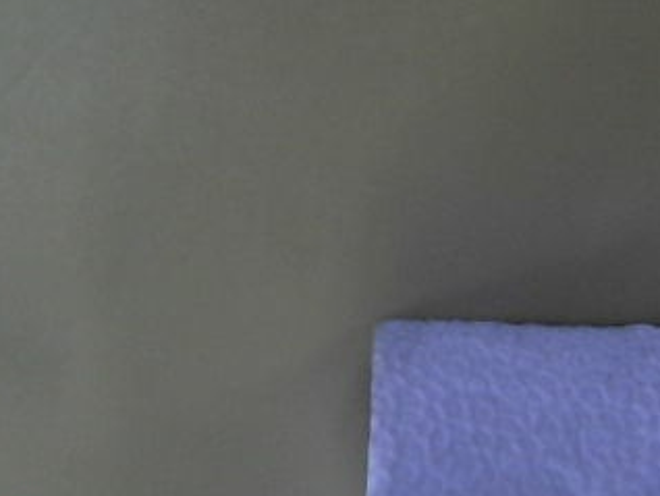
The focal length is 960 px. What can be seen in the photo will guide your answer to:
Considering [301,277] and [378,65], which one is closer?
[378,65]

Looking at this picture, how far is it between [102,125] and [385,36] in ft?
0.141

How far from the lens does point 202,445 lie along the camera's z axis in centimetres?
17.8

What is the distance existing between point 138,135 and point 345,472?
0.248 feet

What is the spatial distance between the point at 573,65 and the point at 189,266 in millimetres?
67

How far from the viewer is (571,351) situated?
0.492 feet

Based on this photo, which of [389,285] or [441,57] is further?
[389,285]

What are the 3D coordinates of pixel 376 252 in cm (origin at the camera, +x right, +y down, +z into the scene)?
(0.7, 0.1, 15.2)

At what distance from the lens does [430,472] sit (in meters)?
0.128

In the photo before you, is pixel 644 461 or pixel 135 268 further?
pixel 135 268

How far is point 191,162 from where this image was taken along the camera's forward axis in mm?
145

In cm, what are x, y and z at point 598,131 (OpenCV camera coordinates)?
(3.9, -1.7, 13.7)

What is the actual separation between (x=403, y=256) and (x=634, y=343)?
40 millimetres

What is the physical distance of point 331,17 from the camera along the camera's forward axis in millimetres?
131

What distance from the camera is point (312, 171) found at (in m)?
0.144

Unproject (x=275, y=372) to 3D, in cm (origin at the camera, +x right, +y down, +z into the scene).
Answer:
(-0.9, 2.1, 16.7)

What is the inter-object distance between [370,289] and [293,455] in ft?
0.134

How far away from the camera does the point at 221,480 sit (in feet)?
0.599

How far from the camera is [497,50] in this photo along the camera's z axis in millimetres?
132

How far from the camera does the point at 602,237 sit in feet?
0.484
